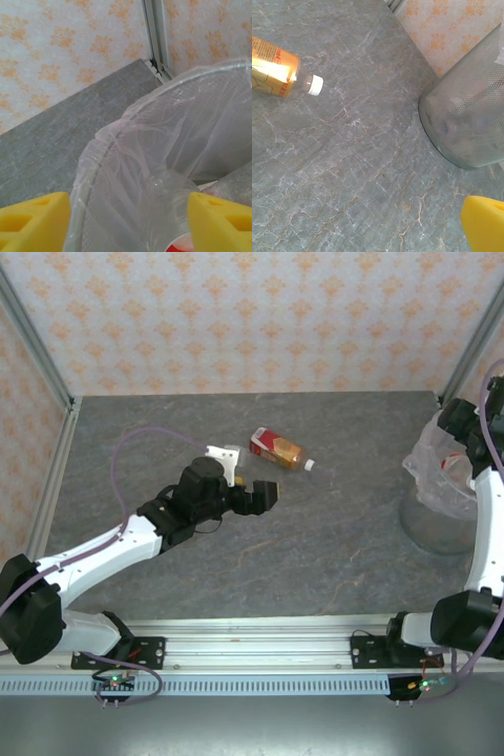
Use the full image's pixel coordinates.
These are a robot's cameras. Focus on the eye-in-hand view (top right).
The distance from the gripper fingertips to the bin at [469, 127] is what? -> About 0.39 m.
